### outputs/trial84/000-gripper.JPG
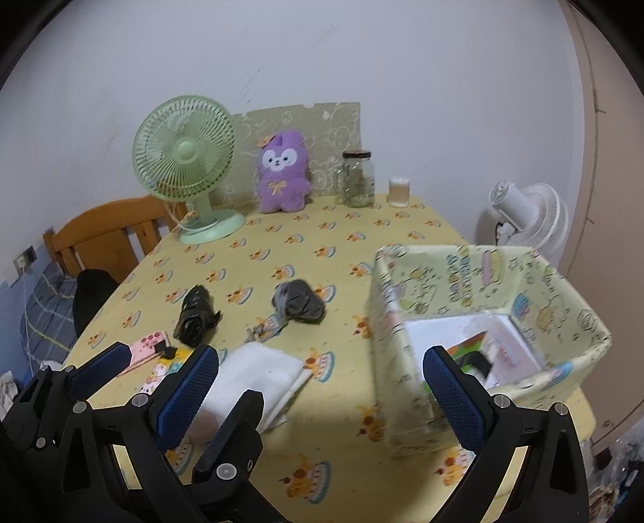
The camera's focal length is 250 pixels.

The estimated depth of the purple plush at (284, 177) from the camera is 568 mm.
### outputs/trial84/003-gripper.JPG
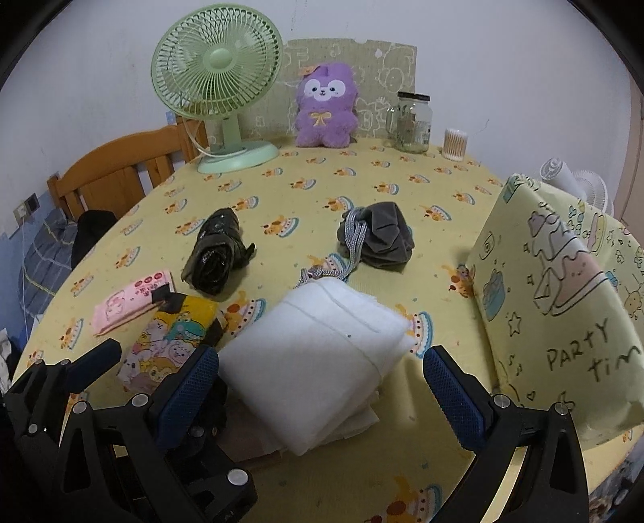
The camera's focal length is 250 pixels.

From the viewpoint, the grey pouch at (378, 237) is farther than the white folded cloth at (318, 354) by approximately 58 mm.
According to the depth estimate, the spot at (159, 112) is 487 mm from the camera.
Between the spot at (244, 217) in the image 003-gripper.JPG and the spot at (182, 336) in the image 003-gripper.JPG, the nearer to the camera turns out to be the spot at (182, 336) in the image 003-gripper.JPG.
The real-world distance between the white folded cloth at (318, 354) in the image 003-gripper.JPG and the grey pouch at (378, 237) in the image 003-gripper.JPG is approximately 94 mm.
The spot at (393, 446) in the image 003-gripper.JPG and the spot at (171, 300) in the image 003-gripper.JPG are 161 mm apart.
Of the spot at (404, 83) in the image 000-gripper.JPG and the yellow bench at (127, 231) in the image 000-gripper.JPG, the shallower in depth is the spot at (404, 83) in the image 000-gripper.JPG.
